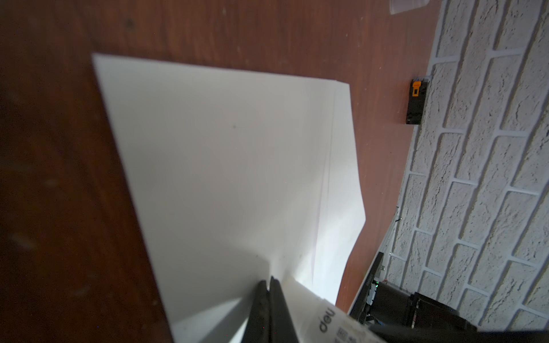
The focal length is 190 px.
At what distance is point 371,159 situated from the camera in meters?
0.22

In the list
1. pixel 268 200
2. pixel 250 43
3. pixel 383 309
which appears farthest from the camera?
pixel 383 309

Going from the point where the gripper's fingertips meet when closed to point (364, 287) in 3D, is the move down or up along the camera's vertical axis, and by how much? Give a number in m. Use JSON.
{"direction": "down", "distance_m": 0.139}

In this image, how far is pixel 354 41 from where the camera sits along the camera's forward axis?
4.95 inches

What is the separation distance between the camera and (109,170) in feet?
0.14

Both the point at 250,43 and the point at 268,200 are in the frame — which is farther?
the point at 268,200

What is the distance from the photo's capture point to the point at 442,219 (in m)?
0.54

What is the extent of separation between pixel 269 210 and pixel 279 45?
0.06m

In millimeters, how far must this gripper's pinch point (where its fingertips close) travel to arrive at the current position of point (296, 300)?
22

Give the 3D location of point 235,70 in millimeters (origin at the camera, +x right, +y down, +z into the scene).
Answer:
(-11, -32, 62)

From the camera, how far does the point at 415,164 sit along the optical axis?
545 millimetres

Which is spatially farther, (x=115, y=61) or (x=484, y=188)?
(x=484, y=188)

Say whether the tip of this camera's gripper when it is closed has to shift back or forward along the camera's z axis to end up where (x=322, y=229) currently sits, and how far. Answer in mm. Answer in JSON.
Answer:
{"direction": "forward", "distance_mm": 47}

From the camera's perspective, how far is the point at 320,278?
16.2 centimetres

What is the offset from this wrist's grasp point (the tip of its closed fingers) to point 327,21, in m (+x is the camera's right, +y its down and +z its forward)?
(0.030, -0.125, 0.002)

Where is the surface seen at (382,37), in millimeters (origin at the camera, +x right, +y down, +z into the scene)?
(97, -113, 165)

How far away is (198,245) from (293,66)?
0.08 metres

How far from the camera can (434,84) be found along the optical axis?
1.559 feet

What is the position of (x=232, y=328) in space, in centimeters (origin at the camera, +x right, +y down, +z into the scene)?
(-1.6, 6.3, 8.7)

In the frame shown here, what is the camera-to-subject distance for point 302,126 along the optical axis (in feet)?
0.31

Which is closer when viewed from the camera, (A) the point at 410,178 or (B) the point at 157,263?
(B) the point at 157,263

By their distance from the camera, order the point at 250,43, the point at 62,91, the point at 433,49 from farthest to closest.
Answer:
the point at 433,49 → the point at 250,43 → the point at 62,91

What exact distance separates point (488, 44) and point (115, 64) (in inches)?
25.78

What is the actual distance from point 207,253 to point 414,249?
2.446ft

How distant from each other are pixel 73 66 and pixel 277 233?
0.09 meters

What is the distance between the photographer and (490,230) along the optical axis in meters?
0.48

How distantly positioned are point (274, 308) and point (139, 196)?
0.06 m
